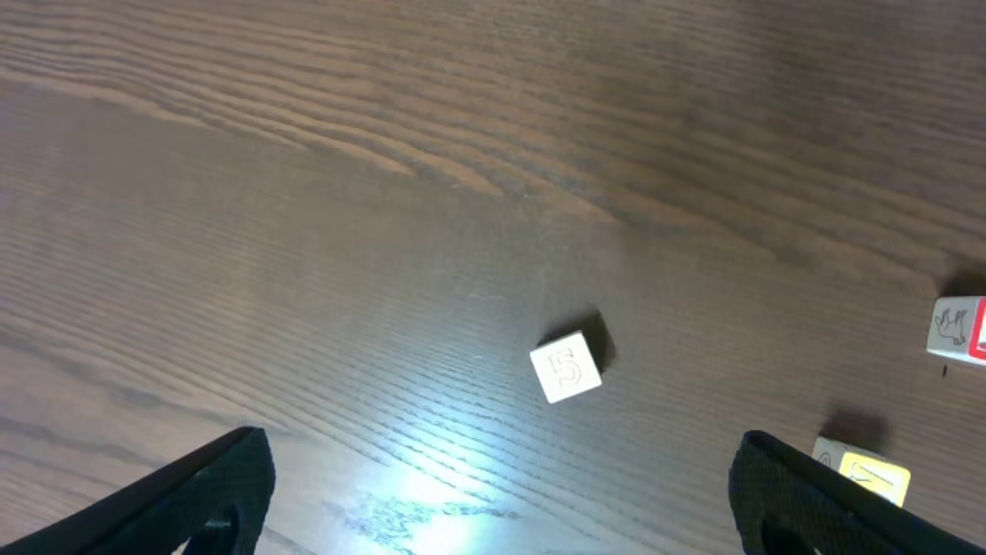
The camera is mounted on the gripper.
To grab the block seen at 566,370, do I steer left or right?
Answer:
Right for the block seen at 566,370.
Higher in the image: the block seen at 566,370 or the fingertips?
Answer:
In the image, the block seen at 566,370 appears higher than the fingertips.
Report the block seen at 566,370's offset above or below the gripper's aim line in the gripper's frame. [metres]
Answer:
It's 0.091 m down in the gripper's frame.
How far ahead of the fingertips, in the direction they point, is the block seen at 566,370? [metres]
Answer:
0.150 m ahead.
